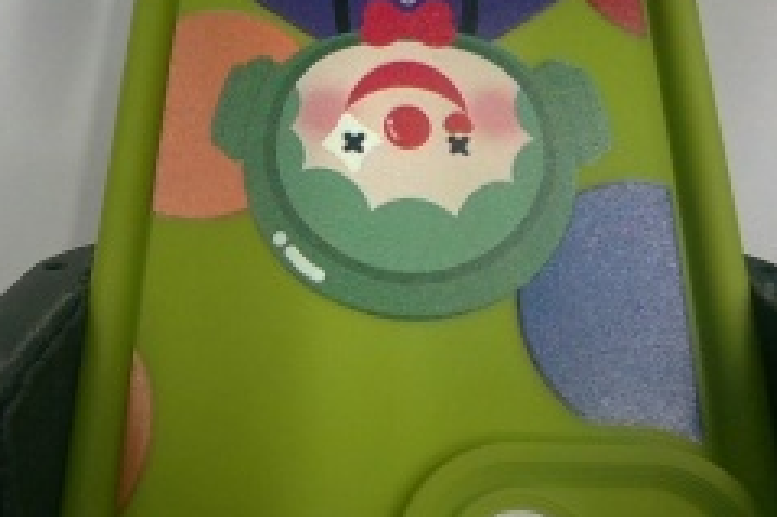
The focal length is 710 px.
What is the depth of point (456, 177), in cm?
7.8
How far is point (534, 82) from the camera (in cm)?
8.2
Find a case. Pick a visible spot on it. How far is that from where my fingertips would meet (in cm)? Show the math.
Where the fingertips would meet: pixel (394, 284), depth ~ 11.4 cm
Case: pixel (378, 385), depth ~ 7.1 cm
Ahead = object depth - fingertip depth = 7.1 - 11.4 = -4.3 cm
Right of the fingertips ~ -0.5 cm
Down from the fingertips ~ 0.7 cm
Total distance = sqrt(ahead**2 + right**2 + down**2) = sqrt((-4.3)**2 + (-0.5)**2 + 0.7**2) = 4.4 cm
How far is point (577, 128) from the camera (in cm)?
8.0
